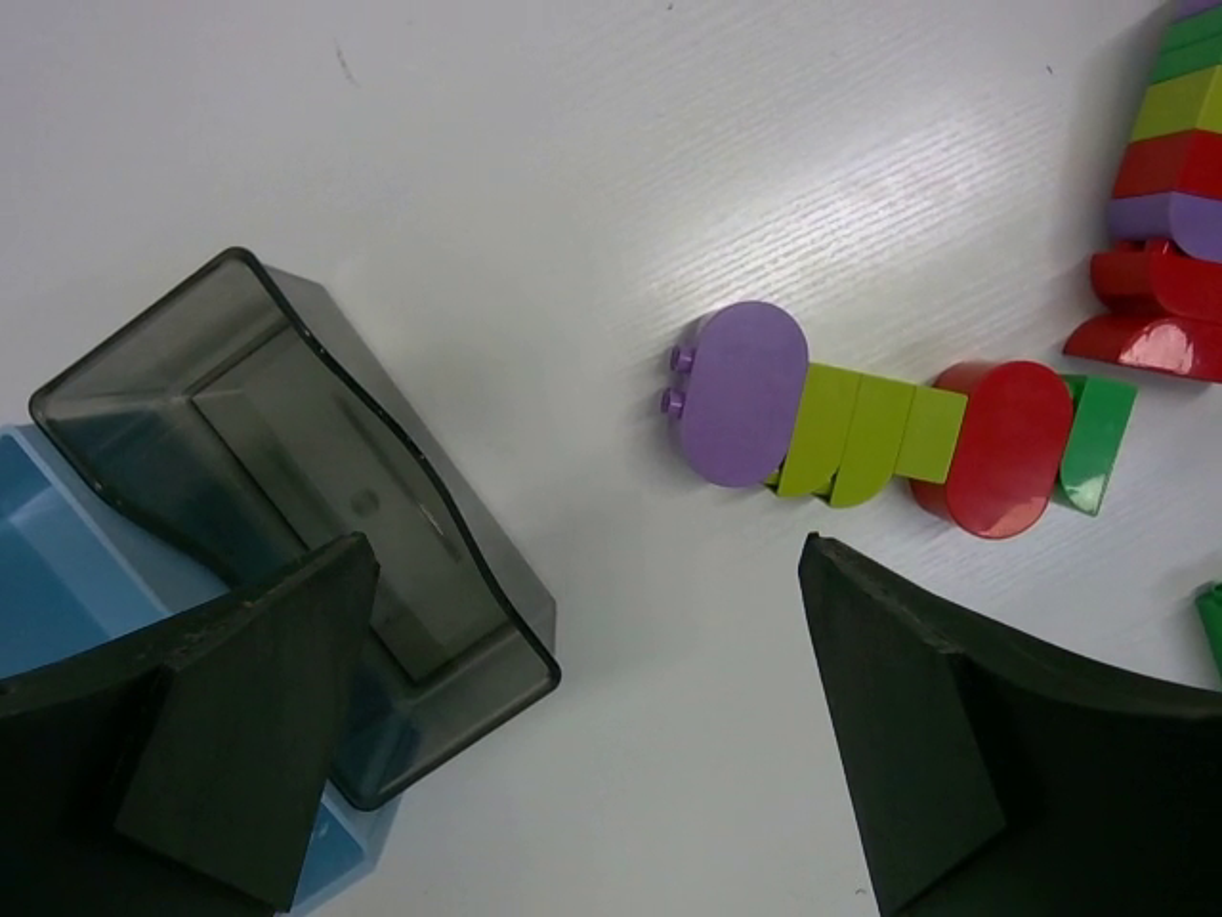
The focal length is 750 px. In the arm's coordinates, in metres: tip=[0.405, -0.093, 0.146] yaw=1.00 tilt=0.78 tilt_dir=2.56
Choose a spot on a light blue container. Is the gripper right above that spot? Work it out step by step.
Light blue container: pixel (86, 577)
Going straight down, the gripper lands at: (593, 476)
Offset right in the picture ≈ -0.192 m
Offset up in the picture ≈ -0.036 m
Picture right, in the arm's axes = (cos(yaw), sin(yaw)) = (cos(1.00), sin(1.00)) = (0.540, 0.841)
Picture up, in the arm's axes = (-sin(yaw), cos(yaw)) = (-0.841, 0.540)
Move = offset right × picture right + offset up × picture up = -0.192 × (0.540, 0.841) + (-0.036) × (-0.841, 0.540) = (-0.073, -0.181) m
New position = tip + move = (0.405, -0.093) + (-0.073, -0.181) = (0.332, -0.274) m
Distance to move = √((-0.073)² + (-0.181)²) = 0.195 m
Lined up (within 0.02 m)? 0.195 ≥ 0.02, so no
